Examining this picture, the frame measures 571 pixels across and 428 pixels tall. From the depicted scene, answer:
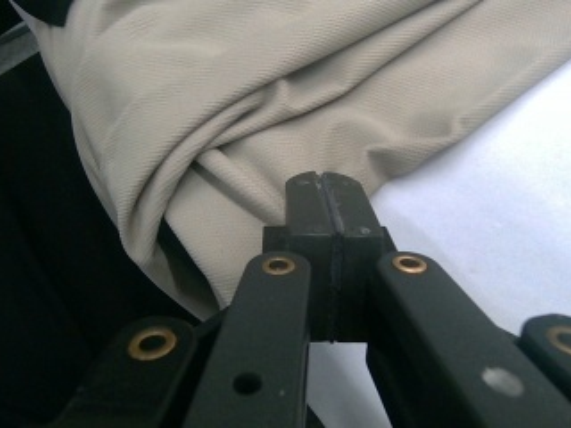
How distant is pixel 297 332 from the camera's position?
0.194ft

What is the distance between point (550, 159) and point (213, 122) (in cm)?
10.8

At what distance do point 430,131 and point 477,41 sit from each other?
54mm

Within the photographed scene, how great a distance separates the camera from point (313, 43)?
0.421 ft

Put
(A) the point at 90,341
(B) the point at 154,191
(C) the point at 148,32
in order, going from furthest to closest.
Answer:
(A) the point at 90,341 > (C) the point at 148,32 > (B) the point at 154,191

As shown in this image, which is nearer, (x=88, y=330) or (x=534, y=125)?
(x=534, y=125)

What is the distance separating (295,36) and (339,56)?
0.017 meters

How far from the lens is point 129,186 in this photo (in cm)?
11.9

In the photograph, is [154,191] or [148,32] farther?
[148,32]

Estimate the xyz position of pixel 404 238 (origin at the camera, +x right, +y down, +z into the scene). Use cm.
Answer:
(3.5, 0.7, 11.5)

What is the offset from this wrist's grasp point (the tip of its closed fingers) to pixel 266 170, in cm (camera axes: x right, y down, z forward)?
(-1.6, -2.2, 0.8)

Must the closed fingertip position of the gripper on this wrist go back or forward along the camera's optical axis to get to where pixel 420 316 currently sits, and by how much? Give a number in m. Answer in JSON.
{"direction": "back", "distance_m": 0.051}

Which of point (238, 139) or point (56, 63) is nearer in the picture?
point (238, 139)

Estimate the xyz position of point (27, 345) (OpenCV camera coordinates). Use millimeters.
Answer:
(-149, 76, 224)

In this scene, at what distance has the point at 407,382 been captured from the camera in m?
0.063

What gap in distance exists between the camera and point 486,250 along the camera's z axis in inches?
4.47

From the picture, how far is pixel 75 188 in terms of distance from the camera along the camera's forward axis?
245 millimetres

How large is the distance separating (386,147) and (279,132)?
0.034m

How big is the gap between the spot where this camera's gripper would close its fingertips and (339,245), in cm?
3.0

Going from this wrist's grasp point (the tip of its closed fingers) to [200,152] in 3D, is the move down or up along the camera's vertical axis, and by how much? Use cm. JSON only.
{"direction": "up", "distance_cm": 2.8}

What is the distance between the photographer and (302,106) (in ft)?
0.413

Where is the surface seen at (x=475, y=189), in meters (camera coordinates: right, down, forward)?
(0.061, -0.008, 0.123)

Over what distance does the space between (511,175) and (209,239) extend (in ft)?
0.316

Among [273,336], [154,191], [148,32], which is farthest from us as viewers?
[148,32]

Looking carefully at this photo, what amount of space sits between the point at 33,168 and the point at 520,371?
284mm

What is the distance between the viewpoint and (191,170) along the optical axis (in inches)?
4.98

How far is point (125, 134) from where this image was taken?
0.128 metres
